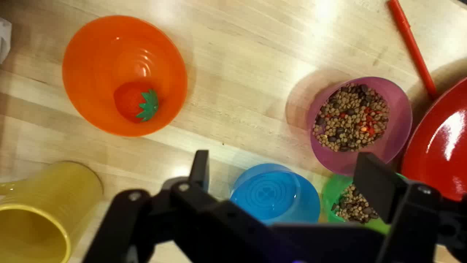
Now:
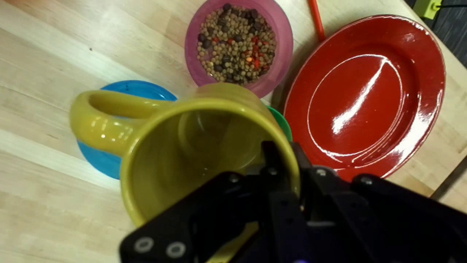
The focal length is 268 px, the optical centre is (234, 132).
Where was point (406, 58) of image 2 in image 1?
out of view
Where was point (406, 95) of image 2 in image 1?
out of view
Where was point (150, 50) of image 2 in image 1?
[270, 134]
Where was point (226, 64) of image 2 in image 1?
[340, 135]
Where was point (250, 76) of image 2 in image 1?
[365, 143]
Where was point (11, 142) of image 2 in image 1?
hidden
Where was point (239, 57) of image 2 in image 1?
[353, 128]
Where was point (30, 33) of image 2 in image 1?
[177, 141]
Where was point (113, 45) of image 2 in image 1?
[240, 137]
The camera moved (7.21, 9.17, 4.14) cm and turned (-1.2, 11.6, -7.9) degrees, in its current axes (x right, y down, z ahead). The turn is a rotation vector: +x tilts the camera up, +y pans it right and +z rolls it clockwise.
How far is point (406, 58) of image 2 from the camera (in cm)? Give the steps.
Match in image 1: out of view, so can't triangulate
Depth by eye ≈ 37.5 cm
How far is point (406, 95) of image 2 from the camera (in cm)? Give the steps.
Match in image 1: out of view, so can't triangulate
Depth by eye ≈ 40.8 cm
